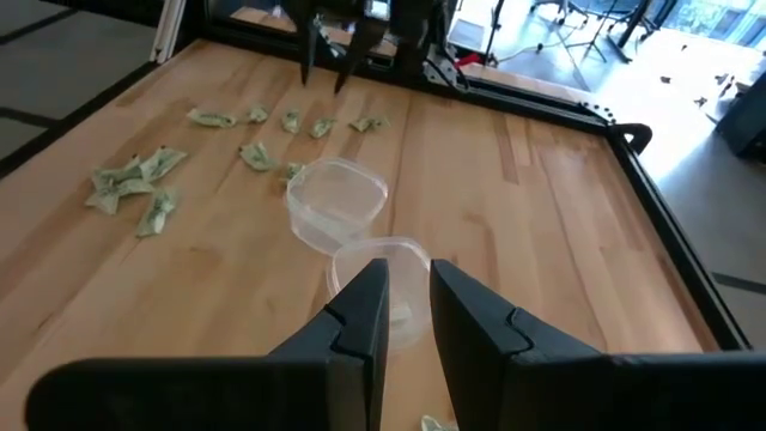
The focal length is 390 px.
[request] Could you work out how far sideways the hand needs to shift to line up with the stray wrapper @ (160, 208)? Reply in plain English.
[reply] The left/right displacement of the stray wrapper @ (160, 208) relative to the tool tip is 0.218m to the left.
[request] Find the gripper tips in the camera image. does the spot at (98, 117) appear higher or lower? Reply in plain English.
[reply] In the camera image, the spot at (98, 117) appears higher than the gripper tips.
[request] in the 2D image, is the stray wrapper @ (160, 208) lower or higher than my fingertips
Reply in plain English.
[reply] The stray wrapper @ (160, 208) is higher in the 2D image.
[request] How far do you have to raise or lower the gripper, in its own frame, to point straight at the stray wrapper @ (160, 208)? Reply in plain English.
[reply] The gripper's vertical error to the stray wrapper @ (160, 208), expressed in its own frame, is 0.068m down.
